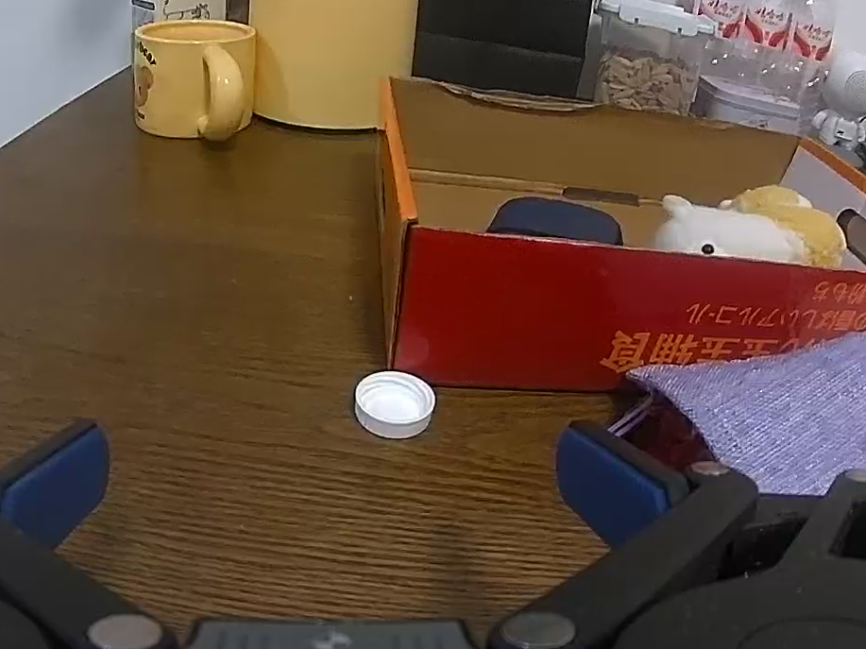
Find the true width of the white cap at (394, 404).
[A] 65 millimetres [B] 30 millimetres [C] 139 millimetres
[B]
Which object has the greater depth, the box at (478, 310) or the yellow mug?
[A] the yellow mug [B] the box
[A]
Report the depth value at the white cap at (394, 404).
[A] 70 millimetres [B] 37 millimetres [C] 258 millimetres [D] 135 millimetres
[C]
